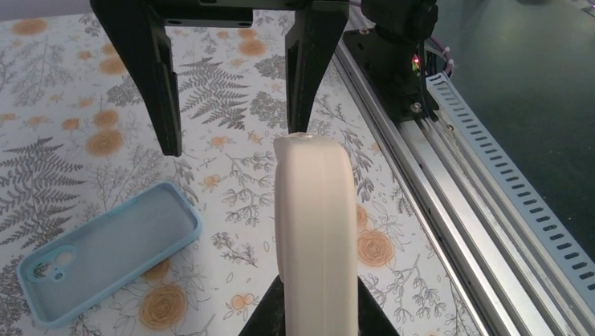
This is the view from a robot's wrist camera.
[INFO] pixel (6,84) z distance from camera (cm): 46.8
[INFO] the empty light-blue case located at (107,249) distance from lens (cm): 33.5
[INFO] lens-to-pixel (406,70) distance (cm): 47.4
